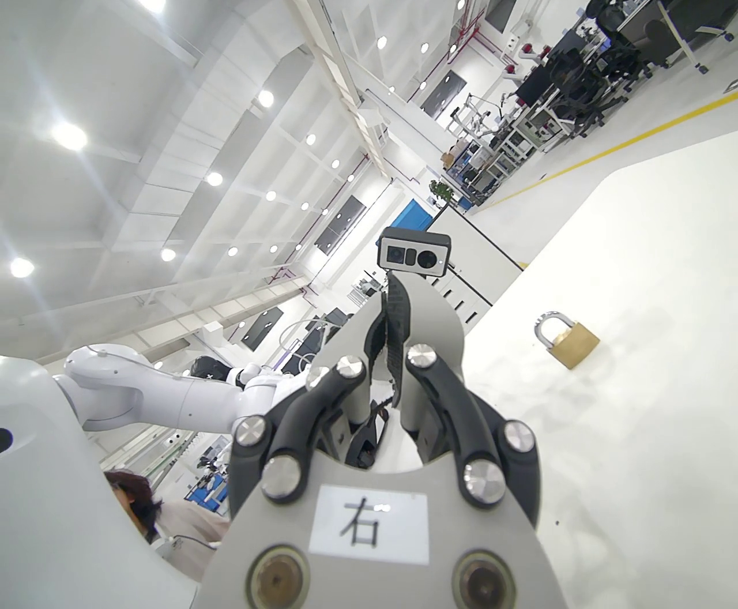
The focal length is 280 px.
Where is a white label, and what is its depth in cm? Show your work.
Pixel: (357, 523)
Opposite edges: (314, 519), (428, 530)
Size in pixels = sqrt((428 - 314)^2 + (530 - 519)^2) = 115 px
Actual size ≈ 2.4 cm
Depth = focal length * actual size / size in pixels = 280 * 2.4 / 115 = 5.8 cm
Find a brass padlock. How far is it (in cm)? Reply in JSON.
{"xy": [575, 343], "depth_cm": 28.9}
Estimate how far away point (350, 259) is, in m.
6.97
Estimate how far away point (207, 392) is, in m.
0.51
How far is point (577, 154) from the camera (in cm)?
365.3
